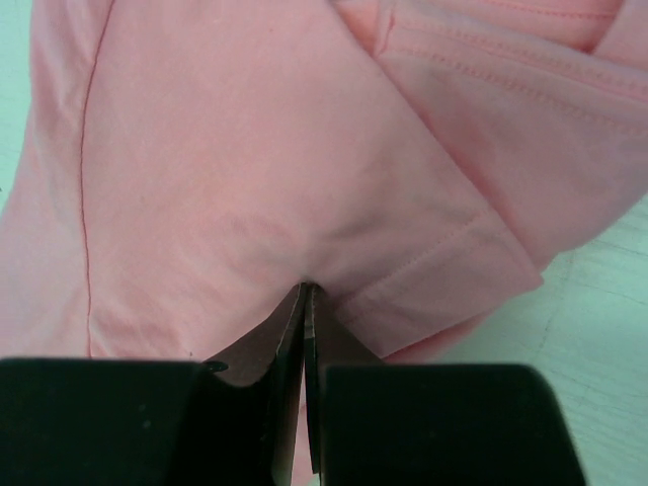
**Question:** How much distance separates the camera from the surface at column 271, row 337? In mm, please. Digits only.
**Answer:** 93

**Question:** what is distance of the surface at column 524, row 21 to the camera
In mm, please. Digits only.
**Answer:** 101

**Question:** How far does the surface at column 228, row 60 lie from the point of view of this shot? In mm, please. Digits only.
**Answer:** 136

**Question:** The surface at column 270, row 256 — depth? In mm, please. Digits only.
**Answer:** 140

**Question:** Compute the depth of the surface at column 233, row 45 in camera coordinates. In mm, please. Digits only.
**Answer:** 134

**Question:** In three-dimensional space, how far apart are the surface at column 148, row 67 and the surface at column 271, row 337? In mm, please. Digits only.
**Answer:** 122

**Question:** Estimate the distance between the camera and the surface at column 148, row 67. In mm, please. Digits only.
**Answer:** 152

